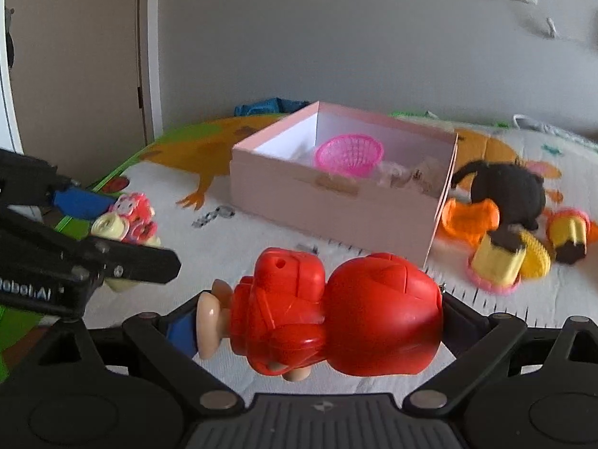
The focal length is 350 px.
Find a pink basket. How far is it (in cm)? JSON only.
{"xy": [348, 154], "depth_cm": 43.6}
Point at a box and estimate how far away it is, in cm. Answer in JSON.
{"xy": [276, 182], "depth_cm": 31.2}
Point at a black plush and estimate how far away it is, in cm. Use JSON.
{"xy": [515, 188], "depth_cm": 32.5}
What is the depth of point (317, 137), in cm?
47.3
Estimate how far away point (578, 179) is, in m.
0.451
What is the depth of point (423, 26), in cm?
99.4
